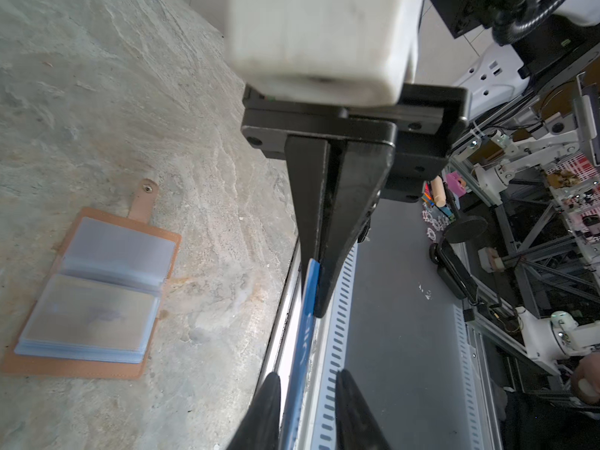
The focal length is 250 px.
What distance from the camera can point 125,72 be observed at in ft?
1.35

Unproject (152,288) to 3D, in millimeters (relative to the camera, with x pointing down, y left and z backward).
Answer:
(70, 173, -296)

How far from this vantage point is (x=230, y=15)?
0.05 metres

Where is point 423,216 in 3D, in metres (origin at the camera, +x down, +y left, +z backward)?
(-0.021, -0.376, -0.755)

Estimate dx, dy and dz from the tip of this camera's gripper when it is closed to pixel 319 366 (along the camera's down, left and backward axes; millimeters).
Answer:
(143, -27, -273)

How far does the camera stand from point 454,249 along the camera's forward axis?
75.9 cm

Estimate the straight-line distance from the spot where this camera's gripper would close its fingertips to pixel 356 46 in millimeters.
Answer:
97

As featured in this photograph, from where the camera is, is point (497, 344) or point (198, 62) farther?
point (497, 344)

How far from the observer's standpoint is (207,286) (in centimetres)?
33.3

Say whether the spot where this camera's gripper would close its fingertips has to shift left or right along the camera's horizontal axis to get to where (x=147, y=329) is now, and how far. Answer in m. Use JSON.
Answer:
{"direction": "left", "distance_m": 0.168}

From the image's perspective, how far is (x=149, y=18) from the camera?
48.7 cm

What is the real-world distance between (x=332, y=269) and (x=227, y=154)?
385mm

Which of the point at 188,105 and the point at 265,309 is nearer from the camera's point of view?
the point at 265,309

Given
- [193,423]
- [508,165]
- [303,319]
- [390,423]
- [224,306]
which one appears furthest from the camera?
[508,165]

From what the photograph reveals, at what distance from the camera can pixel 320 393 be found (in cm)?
34.7

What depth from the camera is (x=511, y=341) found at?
2.332 feet

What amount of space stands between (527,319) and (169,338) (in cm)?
103.8

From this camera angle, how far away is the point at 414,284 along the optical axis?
58.3 centimetres

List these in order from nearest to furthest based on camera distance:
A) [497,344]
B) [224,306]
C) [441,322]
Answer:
[224,306], [441,322], [497,344]

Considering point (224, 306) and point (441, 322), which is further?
point (441, 322)

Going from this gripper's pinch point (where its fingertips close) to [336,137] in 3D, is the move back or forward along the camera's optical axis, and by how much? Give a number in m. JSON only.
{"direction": "forward", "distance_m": 0.021}

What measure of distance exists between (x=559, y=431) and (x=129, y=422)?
1202 millimetres

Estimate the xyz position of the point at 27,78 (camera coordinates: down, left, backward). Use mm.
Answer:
(-168, 334, -328)

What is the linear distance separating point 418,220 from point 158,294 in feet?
2.21

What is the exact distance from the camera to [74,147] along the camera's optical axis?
322 millimetres

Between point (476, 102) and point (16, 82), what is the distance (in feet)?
1.88

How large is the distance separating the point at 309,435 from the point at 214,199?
33.7 cm
